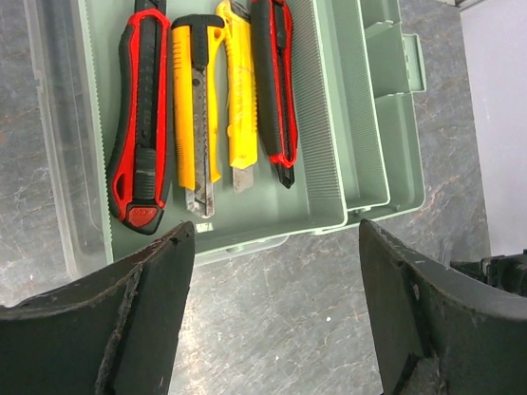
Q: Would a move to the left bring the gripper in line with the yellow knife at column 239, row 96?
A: Yep.
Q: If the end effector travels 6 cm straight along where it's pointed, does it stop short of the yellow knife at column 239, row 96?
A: Yep.
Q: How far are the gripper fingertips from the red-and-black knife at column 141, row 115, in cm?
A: 14.0 cm.
